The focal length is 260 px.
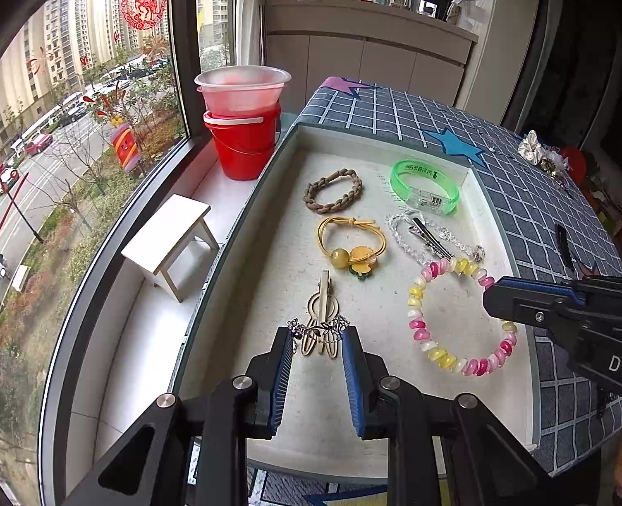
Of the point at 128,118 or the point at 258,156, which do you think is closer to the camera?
the point at 128,118

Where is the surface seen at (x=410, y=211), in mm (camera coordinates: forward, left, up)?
(222, -92, 39)

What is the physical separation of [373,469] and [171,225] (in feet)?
2.56

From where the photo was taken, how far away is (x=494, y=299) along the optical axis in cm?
11.2

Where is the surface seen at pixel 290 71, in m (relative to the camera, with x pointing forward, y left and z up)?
(1.183, 0.120, 1.035)

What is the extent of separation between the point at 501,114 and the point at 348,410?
163.7 cm

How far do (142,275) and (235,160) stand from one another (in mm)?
611

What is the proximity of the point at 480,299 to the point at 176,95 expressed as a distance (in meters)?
1.24

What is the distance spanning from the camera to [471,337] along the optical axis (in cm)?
15.0

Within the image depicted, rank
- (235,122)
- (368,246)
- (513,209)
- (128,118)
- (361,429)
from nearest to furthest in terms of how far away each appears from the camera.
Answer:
(361,429)
(368,246)
(513,209)
(128,118)
(235,122)

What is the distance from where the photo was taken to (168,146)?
93.1 cm

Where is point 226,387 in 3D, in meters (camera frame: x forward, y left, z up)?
(0.073, 0.028, -0.044)

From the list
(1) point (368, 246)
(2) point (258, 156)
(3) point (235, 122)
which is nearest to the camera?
(1) point (368, 246)

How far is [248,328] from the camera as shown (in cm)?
14.9

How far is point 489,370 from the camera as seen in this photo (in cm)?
10.2

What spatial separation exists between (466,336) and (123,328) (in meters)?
0.92

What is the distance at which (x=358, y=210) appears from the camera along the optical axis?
21.6 centimetres

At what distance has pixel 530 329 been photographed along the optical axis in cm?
12.3

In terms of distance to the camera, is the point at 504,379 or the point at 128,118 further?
the point at 128,118

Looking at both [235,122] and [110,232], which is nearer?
[110,232]

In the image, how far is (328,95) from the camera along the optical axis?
422mm

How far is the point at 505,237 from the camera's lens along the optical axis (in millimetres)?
172
